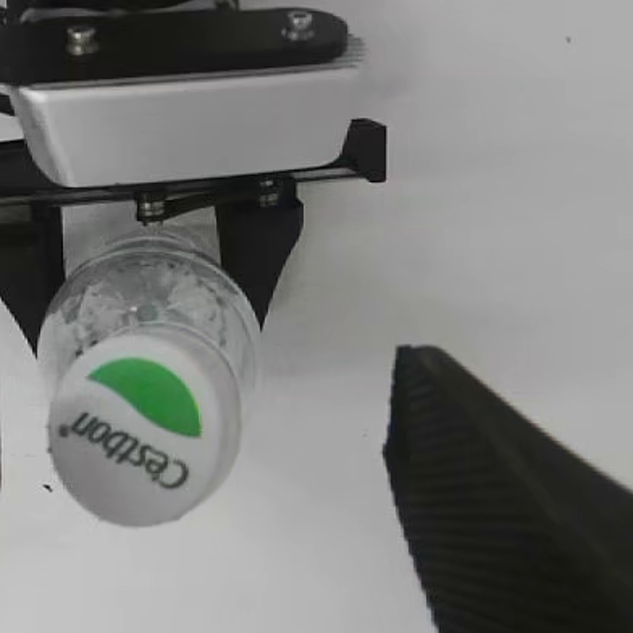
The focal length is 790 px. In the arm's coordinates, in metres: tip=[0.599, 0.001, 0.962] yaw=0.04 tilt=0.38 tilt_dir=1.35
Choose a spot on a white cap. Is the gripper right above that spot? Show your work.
White cap: at (147, 433)
Spot straight below the gripper: (188, 384)
Offset right in the image ≈ -0.007 m
Offset up in the image ≈ -0.009 m
Image right, in the arm's axes = (cos(yaw), sin(yaw)) = (cos(0.04), sin(0.04)) = (0.999, 0.040)
Image up, in the arm's axes = (-sin(yaw), cos(yaw)) = (-0.040, 0.999)
Move = offset right * image right + offset up * image up = -0.007 * (0.999, 0.040) + (-0.009) * (-0.040, 0.999) = (-0.007, -0.009) m
Target = tip + move = (0.599, 0.001) + (-0.007, -0.009) = (0.592, -0.008) m
Length of the move = sqrt((-0.007)^2 + (-0.009)^2) = 0.011 m
Lined up (within 0.02 m)? 0.011 < 0.02, so yes
